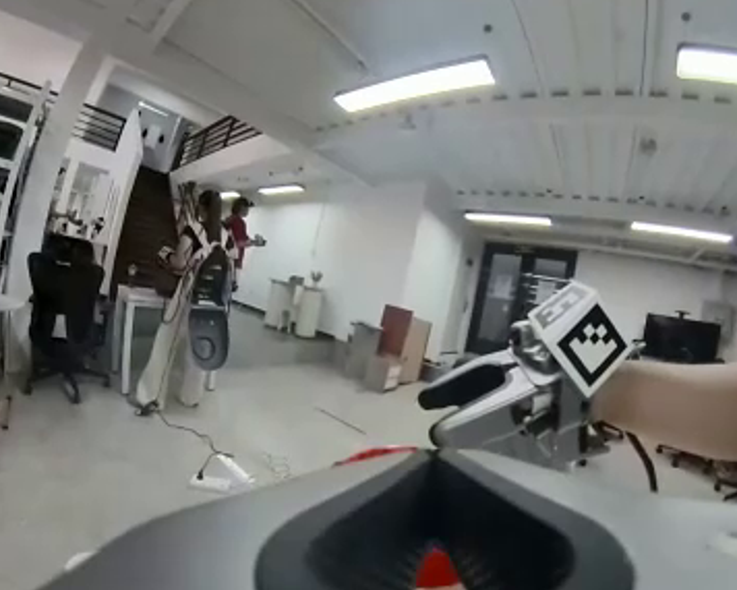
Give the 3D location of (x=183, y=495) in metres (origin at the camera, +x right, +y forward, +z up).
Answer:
(-0.942, 1.299, -0.967)

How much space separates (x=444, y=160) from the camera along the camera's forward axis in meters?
3.440

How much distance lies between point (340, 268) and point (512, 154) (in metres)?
2.778

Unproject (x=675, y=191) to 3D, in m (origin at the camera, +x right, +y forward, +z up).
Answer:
(3.220, 2.260, 1.151)

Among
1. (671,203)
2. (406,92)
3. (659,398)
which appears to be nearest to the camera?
(659,398)

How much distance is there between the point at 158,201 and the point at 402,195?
5.648 m

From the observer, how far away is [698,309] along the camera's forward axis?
121.81 inches

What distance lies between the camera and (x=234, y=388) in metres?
2.856

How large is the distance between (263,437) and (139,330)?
7.277 feet

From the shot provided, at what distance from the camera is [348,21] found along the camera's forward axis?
172.9 centimetres

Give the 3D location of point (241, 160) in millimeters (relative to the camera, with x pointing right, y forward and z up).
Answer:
(-2038, 4630, 2091)

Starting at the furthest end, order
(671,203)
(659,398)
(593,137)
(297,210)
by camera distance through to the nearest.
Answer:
(297,210) > (671,203) > (593,137) > (659,398)

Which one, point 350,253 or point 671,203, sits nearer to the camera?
point 671,203

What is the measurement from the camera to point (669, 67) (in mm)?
1102

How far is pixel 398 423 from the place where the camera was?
2.868 m

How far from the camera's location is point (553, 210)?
350.5 cm

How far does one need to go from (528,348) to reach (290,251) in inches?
208.52

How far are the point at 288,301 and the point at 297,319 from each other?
1.181 ft

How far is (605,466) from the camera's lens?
2098 mm

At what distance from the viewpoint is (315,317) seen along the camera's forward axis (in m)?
4.601

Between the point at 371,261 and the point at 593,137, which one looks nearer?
the point at 593,137

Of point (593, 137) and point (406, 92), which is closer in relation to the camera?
point (406, 92)

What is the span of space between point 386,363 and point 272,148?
327.4 centimetres
